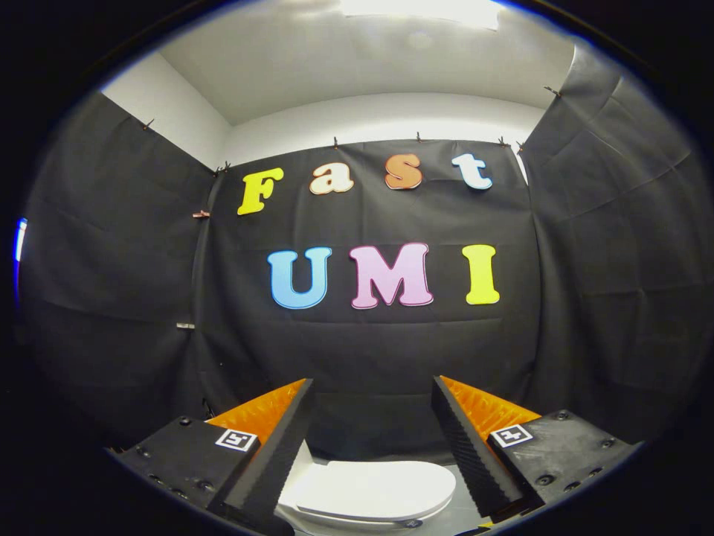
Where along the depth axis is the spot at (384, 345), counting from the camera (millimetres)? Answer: approx. 924 mm
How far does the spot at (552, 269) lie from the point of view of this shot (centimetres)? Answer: approx. 80.8 cm
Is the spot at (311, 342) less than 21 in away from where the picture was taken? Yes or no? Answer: no
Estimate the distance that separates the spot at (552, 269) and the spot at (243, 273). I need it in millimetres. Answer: approx. 1476 mm
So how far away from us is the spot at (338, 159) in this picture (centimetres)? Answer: approx. 137.8 cm
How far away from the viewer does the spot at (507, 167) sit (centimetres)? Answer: approx. 111.7 cm
